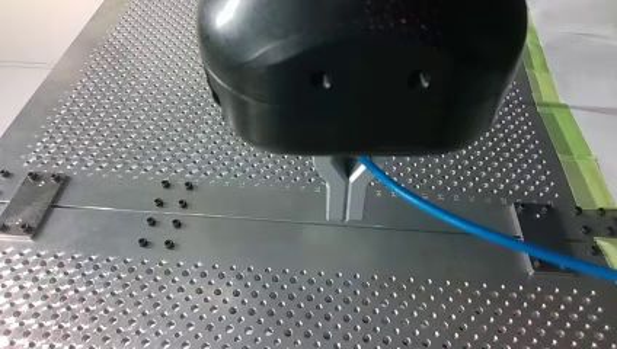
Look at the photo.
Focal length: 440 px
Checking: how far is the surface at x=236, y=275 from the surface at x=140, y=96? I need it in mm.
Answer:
363 millimeters.
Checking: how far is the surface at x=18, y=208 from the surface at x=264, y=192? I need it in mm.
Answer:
297 millimeters.
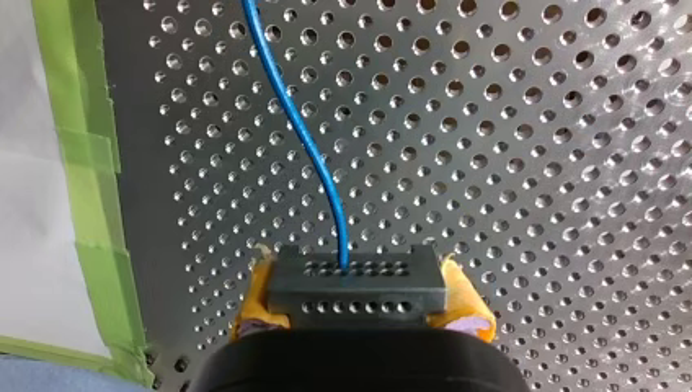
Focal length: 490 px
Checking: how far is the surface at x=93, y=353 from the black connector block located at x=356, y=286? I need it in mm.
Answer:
418 millimeters.
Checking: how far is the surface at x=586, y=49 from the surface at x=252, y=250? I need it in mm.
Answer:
238 millimeters.
